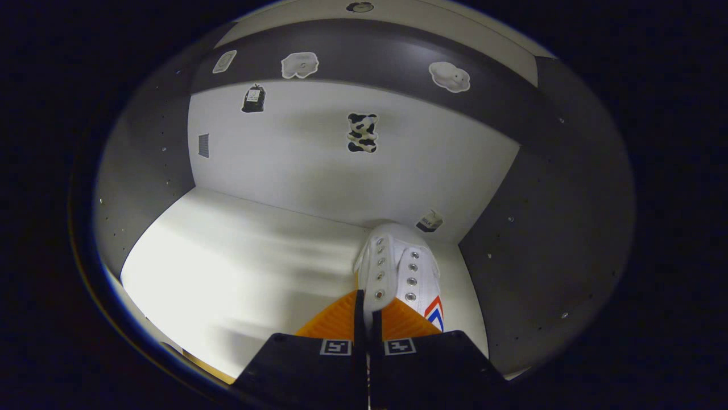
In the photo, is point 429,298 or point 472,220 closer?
point 429,298

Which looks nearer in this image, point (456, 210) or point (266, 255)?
point (266, 255)

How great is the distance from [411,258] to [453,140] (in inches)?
6.21

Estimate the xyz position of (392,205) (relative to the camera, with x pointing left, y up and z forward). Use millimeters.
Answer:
(-37, 6, 246)

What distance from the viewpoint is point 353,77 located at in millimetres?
148

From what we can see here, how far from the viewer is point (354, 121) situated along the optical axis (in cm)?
18.1

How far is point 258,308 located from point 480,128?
0.332 m

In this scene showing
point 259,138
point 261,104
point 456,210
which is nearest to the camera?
point 261,104

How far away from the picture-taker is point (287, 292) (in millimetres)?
158

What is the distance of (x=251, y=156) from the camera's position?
208 mm

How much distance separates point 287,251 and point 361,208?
119mm

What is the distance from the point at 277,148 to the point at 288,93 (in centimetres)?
8.3

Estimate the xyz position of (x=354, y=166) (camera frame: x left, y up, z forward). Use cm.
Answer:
(1.3, 5.9, 21.5)

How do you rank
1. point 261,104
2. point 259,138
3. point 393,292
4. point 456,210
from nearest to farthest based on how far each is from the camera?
point 393,292 < point 261,104 < point 259,138 < point 456,210

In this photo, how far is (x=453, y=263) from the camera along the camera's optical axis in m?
0.243

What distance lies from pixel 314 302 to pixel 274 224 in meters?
0.138

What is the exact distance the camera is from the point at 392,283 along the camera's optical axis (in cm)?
12.5

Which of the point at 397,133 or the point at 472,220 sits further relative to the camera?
the point at 472,220

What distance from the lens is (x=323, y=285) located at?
7.03 inches

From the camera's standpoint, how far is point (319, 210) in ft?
0.851

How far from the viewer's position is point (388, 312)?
10.0 centimetres

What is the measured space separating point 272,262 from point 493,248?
0.280 m

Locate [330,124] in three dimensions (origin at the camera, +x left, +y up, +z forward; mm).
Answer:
(40, 110, 184)
